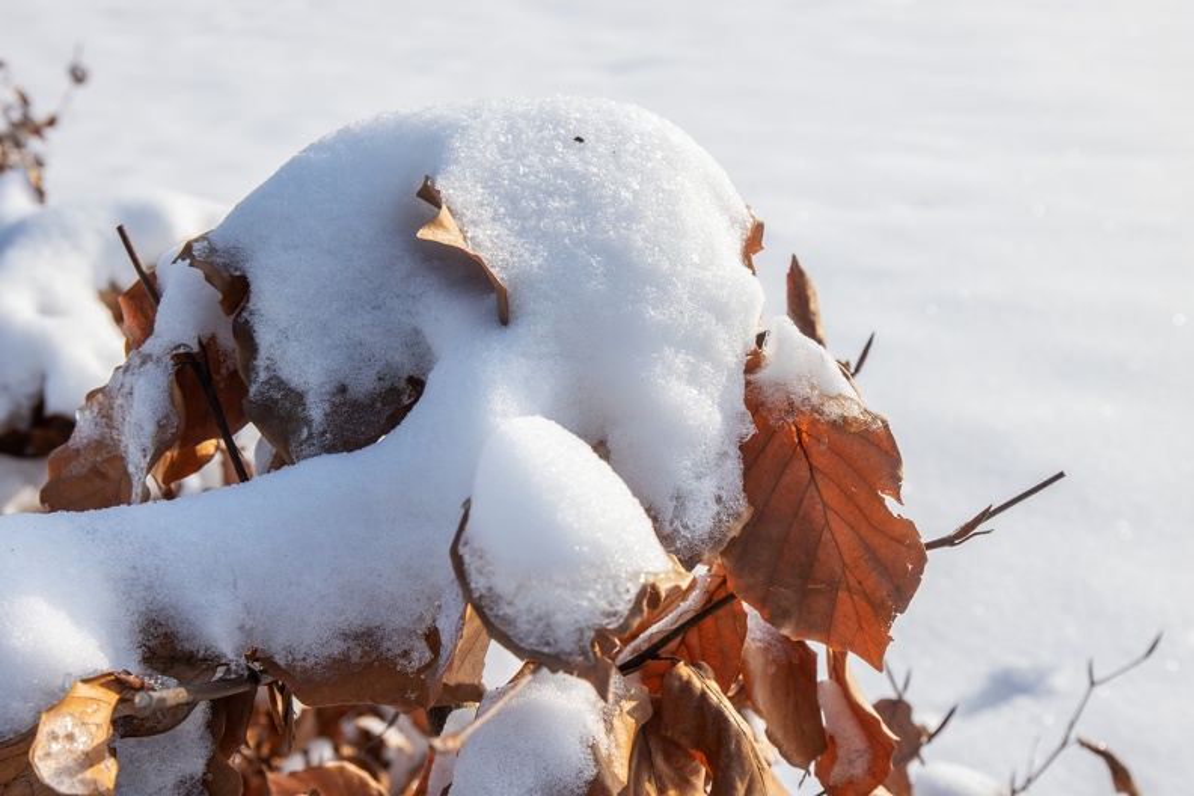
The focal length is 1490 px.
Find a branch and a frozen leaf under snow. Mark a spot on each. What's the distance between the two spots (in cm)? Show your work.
Branch: at (192, 364), depth: about 32.3 cm
Frozen leaf under snow: at (822, 507), depth: about 30.3 cm
Gap in the image plane: about 13.7 cm
Depth gap = 32.3 - 30.3 = 2.0 cm
Distance = sqrt(gap in the image plane^2 + depth gap^2) = sqrt(13.7^2 + 2.0^2) = 13.8 cm
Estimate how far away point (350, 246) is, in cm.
31.2
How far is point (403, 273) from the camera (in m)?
0.31
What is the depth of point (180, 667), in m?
0.28
